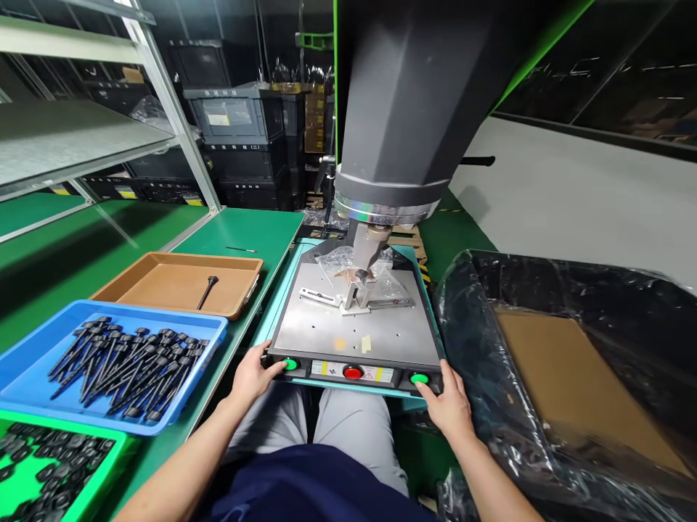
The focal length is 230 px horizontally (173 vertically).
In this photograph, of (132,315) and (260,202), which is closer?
(132,315)

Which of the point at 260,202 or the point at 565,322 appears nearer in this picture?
the point at 565,322

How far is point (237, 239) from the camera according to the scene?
0.846 metres

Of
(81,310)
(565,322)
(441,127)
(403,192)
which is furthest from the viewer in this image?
(565,322)

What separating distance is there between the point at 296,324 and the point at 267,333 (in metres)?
0.122

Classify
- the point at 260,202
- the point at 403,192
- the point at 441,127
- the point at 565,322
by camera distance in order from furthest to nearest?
the point at 260,202
the point at 565,322
the point at 403,192
the point at 441,127

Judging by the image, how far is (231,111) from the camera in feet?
3.459

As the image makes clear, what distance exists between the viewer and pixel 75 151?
0.472m

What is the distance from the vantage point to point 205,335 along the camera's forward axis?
48.3 cm

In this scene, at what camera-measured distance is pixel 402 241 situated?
1.811m

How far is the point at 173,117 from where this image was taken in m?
0.663

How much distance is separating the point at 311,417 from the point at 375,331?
41.3cm

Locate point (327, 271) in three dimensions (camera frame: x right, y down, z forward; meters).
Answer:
(-0.068, 0.044, 0.703)

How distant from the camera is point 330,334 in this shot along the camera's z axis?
544 millimetres

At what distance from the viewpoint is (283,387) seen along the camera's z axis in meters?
0.629

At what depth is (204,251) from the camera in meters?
0.747

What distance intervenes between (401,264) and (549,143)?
198.7cm

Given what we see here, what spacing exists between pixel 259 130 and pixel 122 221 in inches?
36.65

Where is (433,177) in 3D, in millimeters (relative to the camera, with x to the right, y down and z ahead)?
(90, -119, 260)

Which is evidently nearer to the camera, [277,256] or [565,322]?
[277,256]

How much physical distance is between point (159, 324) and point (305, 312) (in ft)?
1.184

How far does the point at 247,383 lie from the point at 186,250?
635 mm

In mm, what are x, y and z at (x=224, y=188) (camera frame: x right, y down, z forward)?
(-816, -631, 1390)
